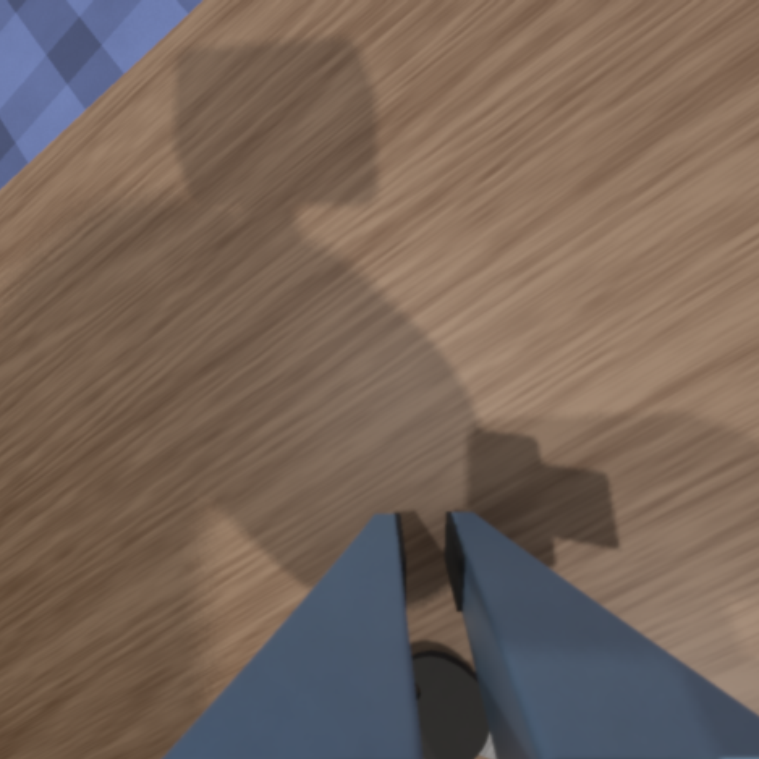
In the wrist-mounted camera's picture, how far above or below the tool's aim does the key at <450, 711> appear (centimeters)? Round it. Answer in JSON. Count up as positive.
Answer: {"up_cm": -3}
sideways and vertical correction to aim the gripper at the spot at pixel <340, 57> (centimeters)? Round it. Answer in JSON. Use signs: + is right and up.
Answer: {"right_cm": -2, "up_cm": 11}
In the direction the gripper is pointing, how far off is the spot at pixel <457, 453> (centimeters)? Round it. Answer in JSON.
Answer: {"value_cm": 1}
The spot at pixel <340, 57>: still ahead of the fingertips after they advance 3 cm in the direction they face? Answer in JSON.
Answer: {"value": true}
